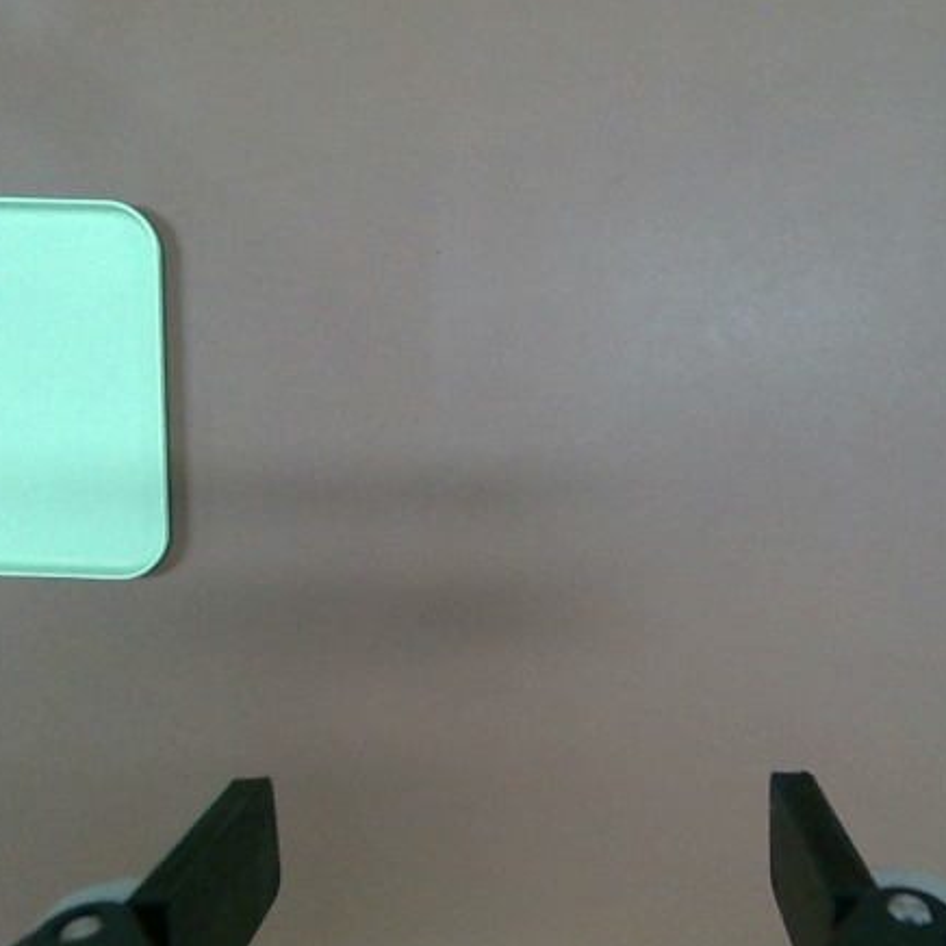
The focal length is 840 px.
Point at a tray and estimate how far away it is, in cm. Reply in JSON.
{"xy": [22, 317], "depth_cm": 58.9}
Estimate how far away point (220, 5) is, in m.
0.56
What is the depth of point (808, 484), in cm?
59.8
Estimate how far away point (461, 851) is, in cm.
63.7
